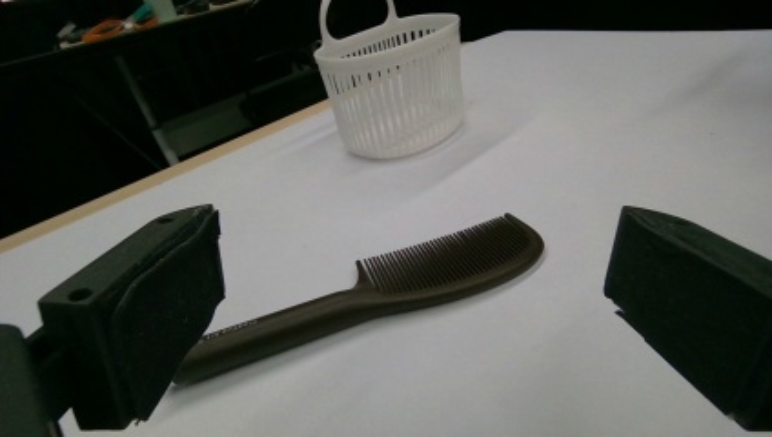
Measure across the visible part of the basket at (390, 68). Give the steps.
Real span: about 11.9 cm
Opposite edges: (323, 79), (459, 79)
Span in pixels = 459 - 323 = 136 px
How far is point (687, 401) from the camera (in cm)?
14.7
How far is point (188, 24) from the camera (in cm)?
104.7
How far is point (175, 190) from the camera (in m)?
0.389
